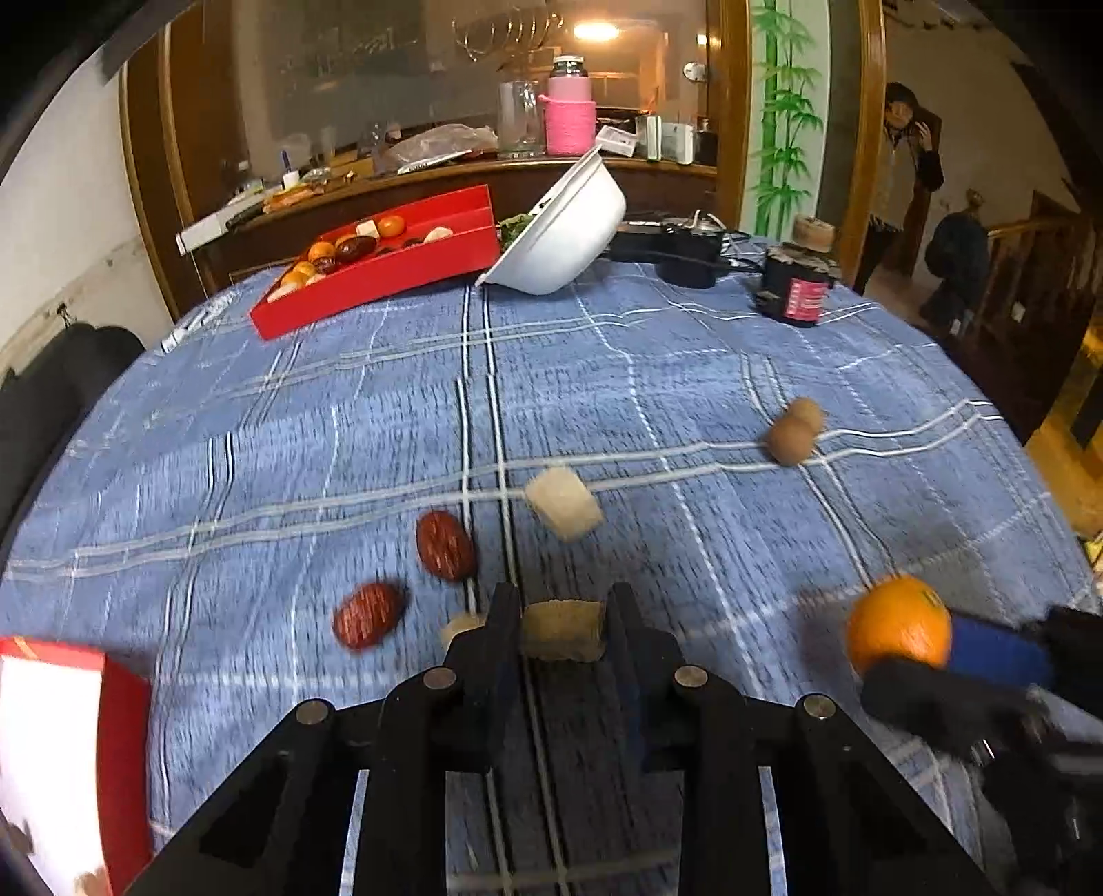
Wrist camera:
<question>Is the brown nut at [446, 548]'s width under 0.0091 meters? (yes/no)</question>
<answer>No.</answer>
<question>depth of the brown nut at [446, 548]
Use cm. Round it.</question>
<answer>14 centimeters from the camera.</answer>
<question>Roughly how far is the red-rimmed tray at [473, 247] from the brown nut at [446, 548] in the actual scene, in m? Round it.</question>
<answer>Looks like 0.26 meters.</answer>
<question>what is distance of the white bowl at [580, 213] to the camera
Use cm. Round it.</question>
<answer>Roughly 23 centimeters.</answer>
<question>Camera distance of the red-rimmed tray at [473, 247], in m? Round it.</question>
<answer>Estimated at 0.30 meters.</answer>
